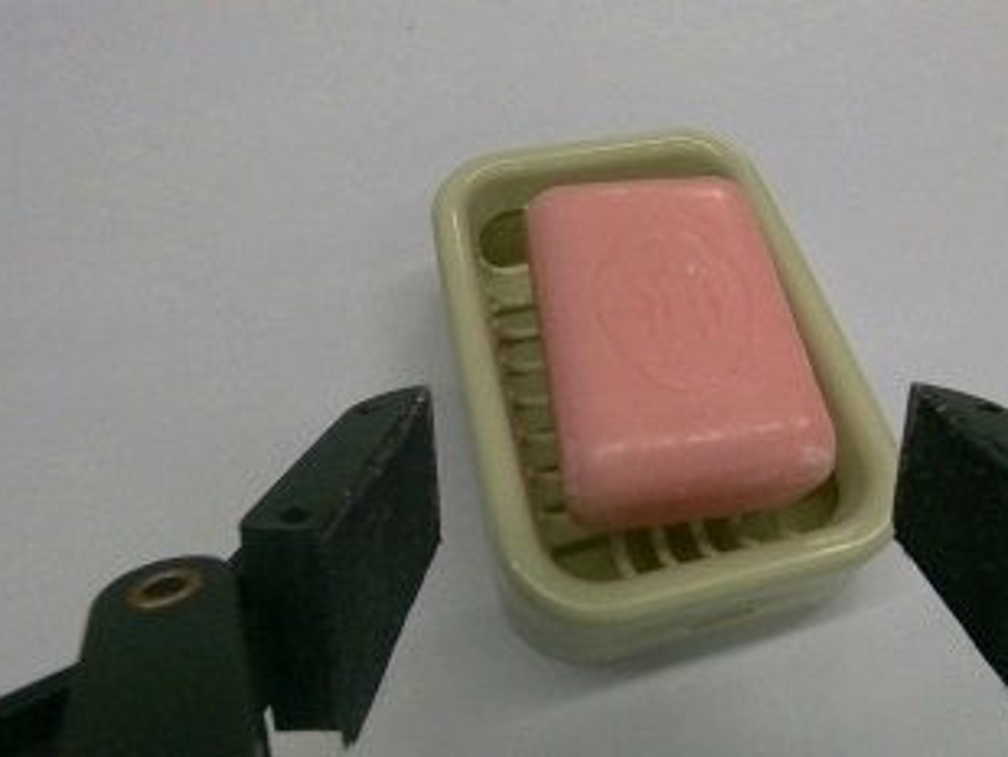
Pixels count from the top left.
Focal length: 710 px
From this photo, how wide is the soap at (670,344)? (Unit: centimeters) 5.1 centimeters wide.
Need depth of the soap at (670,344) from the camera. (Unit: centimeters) Somewhere near 13.9 centimeters.
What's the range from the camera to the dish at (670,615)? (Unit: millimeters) The depth is 130 millimeters.
